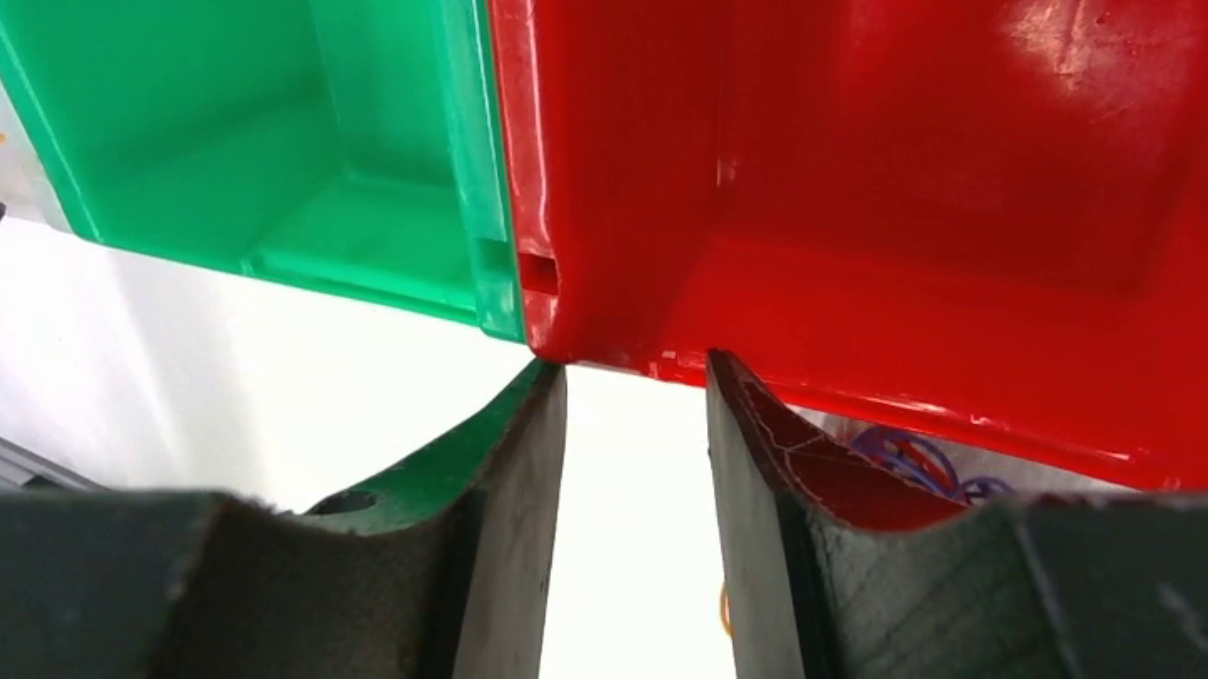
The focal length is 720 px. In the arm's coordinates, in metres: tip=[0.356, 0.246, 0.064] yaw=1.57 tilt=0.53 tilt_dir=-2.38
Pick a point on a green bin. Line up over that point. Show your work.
Green bin: pixel (234, 20)
Where the gripper would land: (645, 343)
Offset right in the image ≈ -0.120 m
Offset up in the image ≈ 0.056 m
Image right, in the arm's axes = (cos(yaw), sin(yaw)) = (cos(1.57), sin(1.57)) = (0.001, 1.000)
Image up, in the arm's axes = (-sin(yaw), cos(yaw)) = (-1.000, 0.001)
Move = offset right * image right + offset up * image up = -0.120 * (0.001, 1.000) + 0.056 * (-1.000, 0.001) = (-0.056, -0.120) m
Goal = tip + move = (0.356, 0.246) + (-0.056, -0.120) = (0.300, 0.126) m
Distance to move = sqrt((-0.056)^2 + (-0.120)^2) = 0.132 m
Already lined up (within 0.02 m)? 0.132 >= 0.02, so no
